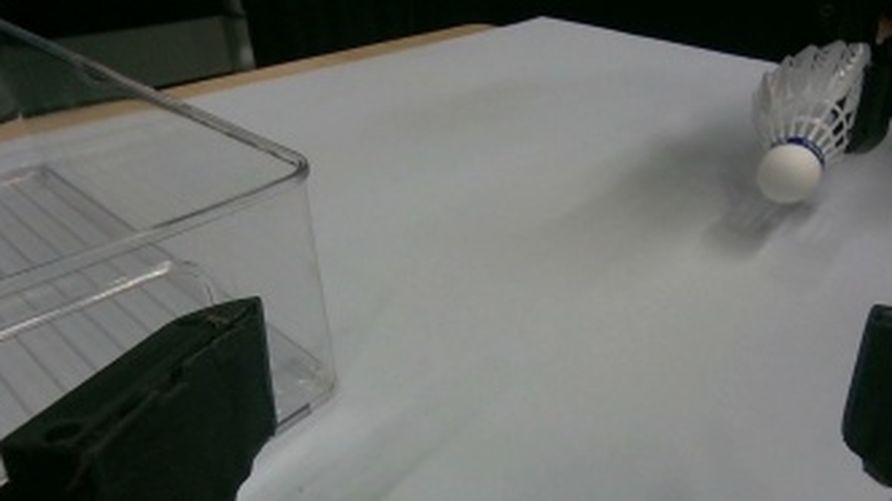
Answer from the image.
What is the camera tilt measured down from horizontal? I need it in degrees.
32°
